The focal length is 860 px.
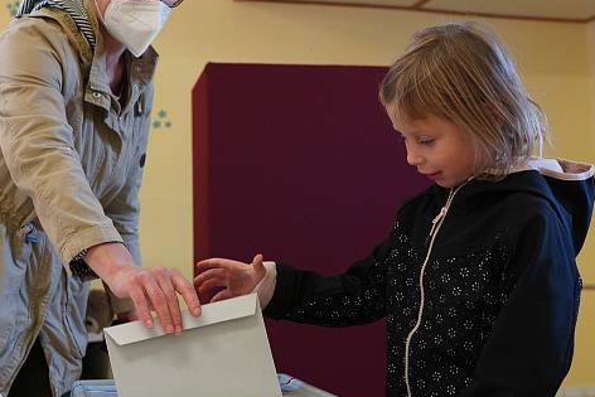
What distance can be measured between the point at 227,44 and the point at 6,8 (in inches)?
41.7

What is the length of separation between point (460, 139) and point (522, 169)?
86 millimetres

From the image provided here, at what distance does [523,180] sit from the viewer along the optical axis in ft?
3.50

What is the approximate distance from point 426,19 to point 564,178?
3611mm

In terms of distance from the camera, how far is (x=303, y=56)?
14.3 ft

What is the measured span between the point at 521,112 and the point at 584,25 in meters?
4.17

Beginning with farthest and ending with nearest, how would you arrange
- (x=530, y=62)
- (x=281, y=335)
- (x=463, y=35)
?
(x=530, y=62) > (x=281, y=335) > (x=463, y=35)

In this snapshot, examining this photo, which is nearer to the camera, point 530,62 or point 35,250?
point 35,250

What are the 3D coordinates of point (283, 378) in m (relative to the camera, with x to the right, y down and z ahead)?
(-0.02, 0.23, 1.12)

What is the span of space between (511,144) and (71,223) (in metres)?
0.55

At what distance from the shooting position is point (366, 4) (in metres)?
4.49

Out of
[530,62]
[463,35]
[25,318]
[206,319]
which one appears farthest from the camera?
[530,62]

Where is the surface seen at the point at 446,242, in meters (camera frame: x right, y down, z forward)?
(0.19, 0.06, 1.12)

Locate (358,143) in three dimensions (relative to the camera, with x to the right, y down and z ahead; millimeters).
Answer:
(145, -132, 2071)

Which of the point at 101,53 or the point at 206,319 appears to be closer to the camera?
the point at 206,319

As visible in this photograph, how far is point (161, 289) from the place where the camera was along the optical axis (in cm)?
92

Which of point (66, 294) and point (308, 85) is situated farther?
point (308, 85)

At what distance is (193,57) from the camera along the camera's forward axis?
418cm

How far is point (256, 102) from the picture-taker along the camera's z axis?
6.64ft

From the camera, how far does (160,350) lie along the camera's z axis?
0.92 meters

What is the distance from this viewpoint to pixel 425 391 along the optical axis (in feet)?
3.53

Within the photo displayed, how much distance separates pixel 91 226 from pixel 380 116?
1.15 metres

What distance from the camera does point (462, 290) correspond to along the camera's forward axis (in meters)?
1.06
